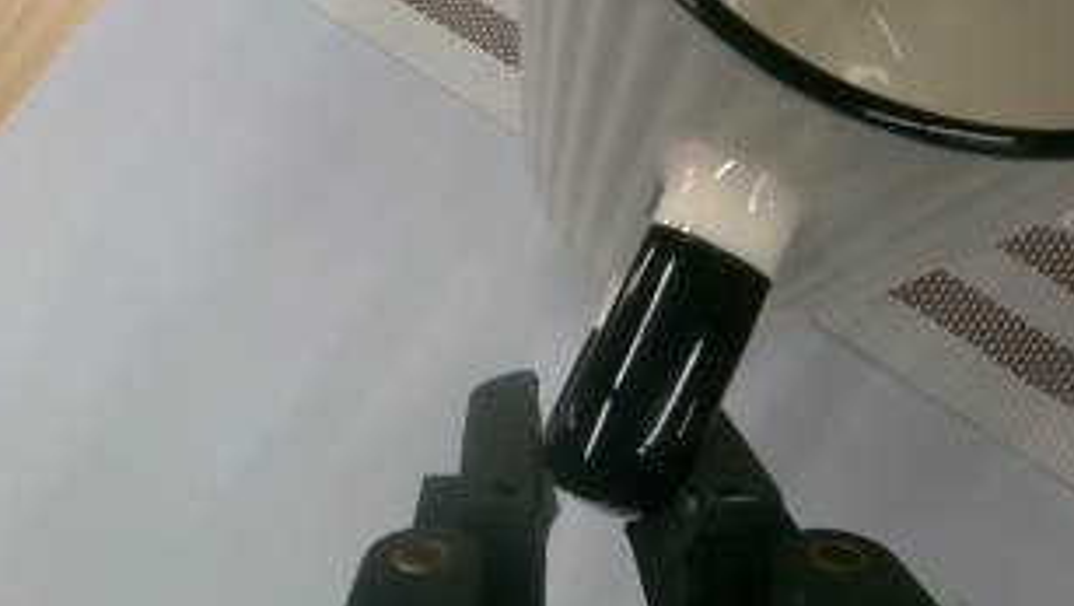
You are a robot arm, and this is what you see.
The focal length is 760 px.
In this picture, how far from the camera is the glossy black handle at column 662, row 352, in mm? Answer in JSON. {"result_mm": 67}
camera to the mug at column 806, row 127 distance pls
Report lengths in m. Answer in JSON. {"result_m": 0.055}
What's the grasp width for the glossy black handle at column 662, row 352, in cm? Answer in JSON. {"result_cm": 1.3}
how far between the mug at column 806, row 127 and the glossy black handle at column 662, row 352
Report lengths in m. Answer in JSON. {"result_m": 0.021}
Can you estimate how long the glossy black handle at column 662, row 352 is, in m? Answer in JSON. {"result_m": 0.024}
